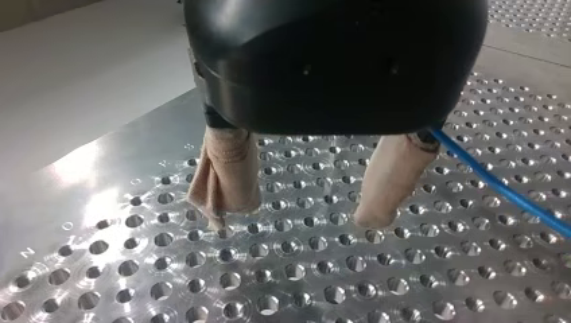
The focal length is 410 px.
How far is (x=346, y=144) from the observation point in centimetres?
25.6

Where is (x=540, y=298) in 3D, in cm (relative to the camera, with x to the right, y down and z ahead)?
(10.8, 5.3, 17.6)

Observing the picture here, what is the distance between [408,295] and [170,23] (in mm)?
2282

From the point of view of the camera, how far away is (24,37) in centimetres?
199.8

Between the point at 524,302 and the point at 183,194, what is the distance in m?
0.167

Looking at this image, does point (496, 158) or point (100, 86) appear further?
point (100, 86)

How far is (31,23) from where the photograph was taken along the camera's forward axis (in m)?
2.127

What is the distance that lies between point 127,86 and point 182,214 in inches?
63.53

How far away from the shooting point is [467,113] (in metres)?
0.289

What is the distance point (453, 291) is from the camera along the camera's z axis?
0.580 feet

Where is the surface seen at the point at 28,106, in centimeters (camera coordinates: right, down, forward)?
(-96.7, -24.9, 151.9)

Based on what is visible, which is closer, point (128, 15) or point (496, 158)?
point (496, 158)

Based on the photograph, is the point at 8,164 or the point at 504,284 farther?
the point at 8,164

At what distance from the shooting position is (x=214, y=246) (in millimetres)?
191

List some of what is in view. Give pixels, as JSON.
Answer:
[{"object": "blue cable", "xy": [498, 187]}]

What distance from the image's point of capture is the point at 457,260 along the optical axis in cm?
19.0

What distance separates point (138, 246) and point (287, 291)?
0.238 feet

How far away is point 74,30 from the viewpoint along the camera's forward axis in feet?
6.813
